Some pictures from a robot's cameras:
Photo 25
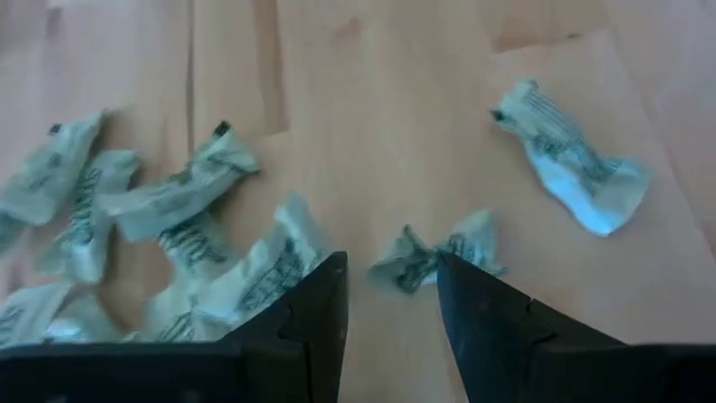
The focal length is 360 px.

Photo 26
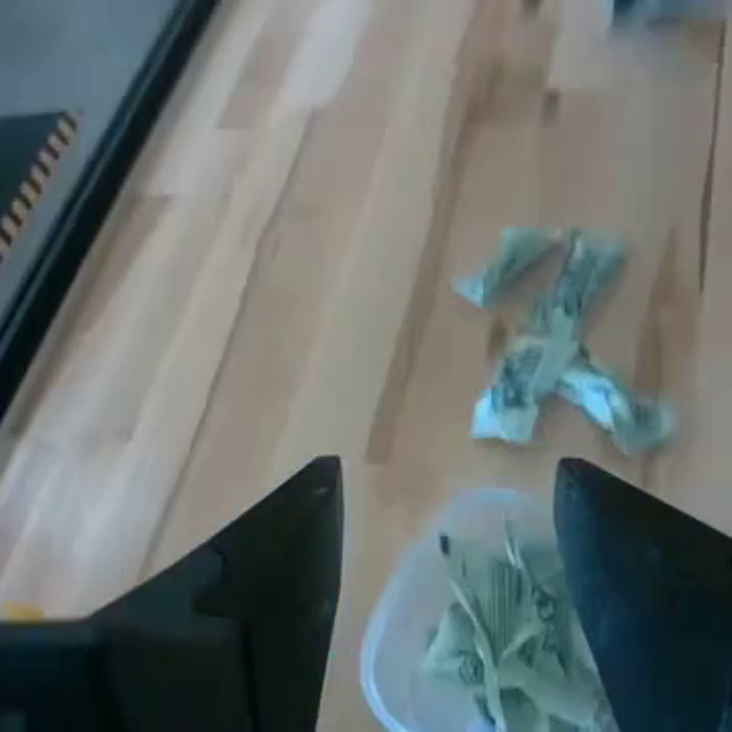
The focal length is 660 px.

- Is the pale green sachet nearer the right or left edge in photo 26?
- right
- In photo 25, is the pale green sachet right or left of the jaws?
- left
